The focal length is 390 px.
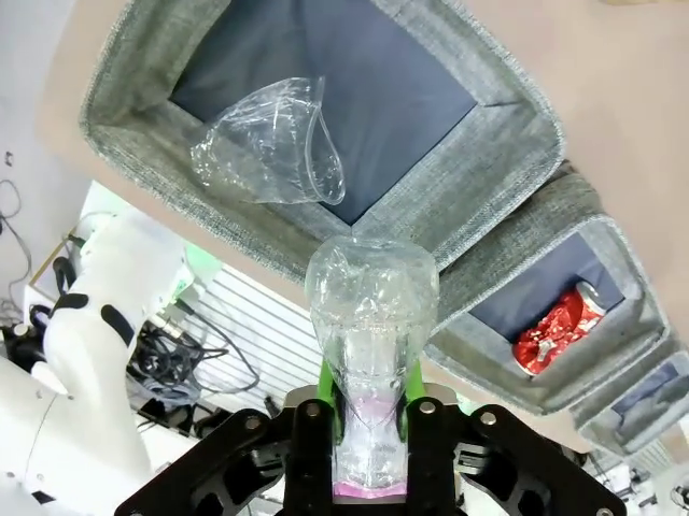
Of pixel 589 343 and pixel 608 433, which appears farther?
pixel 608 433

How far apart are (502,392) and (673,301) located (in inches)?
12.37

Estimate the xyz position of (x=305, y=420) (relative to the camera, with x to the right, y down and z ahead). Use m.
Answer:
(-0.012, 0.044, 0.103)

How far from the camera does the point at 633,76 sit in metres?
0.26

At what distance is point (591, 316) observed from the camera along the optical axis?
1.230 ft

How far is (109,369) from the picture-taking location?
36.6 centimetres

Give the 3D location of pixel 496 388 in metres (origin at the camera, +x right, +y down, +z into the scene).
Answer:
(0.179, 0.149, 0.428)

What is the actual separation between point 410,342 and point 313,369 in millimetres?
651

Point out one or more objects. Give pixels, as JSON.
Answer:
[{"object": "clear plastic cup", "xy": [276, 145]}]

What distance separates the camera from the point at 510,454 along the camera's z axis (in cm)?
8.7

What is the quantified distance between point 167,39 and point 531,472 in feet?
1.09

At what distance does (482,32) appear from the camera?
183 millimetres

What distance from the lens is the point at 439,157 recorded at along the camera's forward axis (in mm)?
316

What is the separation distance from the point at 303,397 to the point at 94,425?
0.31m

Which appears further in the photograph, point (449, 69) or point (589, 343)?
point (589, 343)

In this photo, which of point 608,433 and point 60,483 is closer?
point 60,483

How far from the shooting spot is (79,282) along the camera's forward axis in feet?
1.33

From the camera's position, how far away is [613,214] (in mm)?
352
